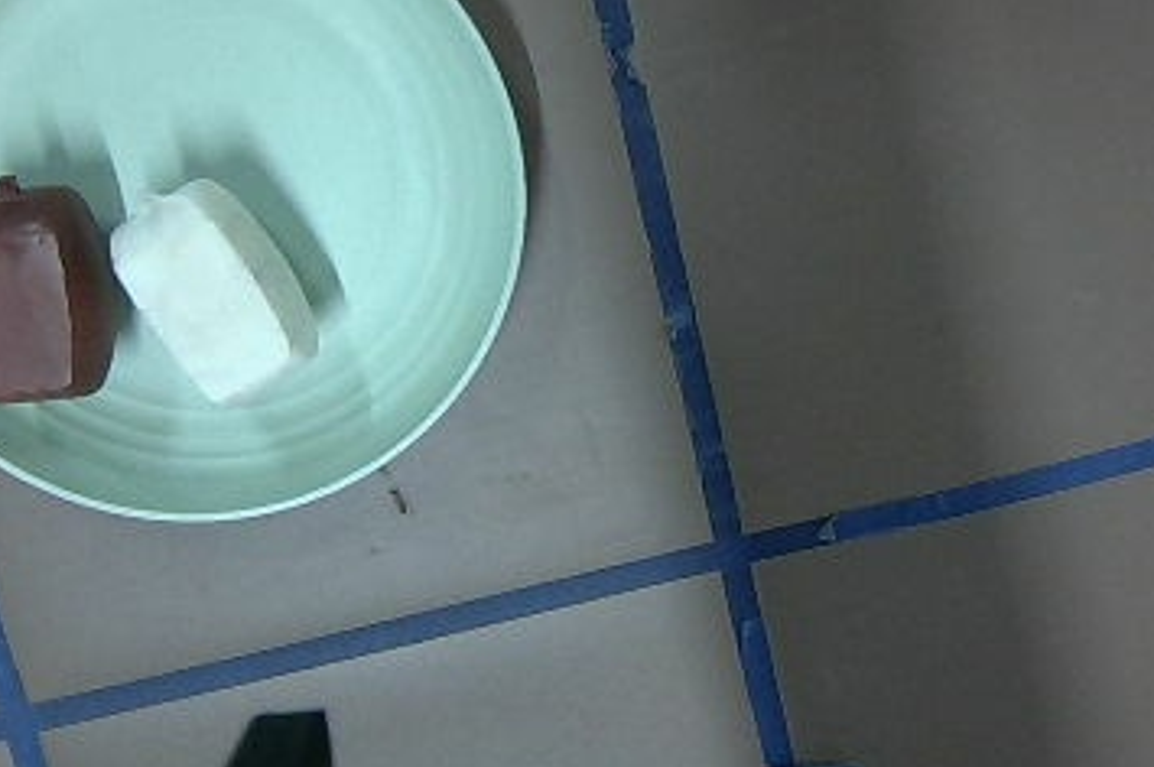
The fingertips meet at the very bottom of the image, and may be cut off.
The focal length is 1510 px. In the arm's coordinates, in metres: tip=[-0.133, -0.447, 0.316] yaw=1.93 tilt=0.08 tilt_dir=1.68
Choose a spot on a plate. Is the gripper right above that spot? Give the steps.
Plate: pixel (173, 8)
Where the gripper would land: (631, 253)
Error right in the image ≈ -0.136 m
Error up in the image ≈ 0.081 m
Image right, in the arm's axes = (cos(yaw), sin(yaw)) = (cos(1.93), sin(1.93)) = (-0.352, 0.936)
Image up, in the arm's axes = (-sin(yaw), cos(yaw)) = (-0.936, -0.352)
Move = error right × image right + error up × image up = -0.136 × (-0.352, 0.936) + 0.081 × (-0.936, -0.352) = (-0.028, -0.156) m
Target = tip + move = (-0.133, -0.447) + (-0.028, -0.156) = (-0.161, -0.603) m
Distance to move = √((-0.028)² + (-0.156)²) = 0.158 m
Lined up (within 0.02 m)? 0.158 ≥ 0.02, so no
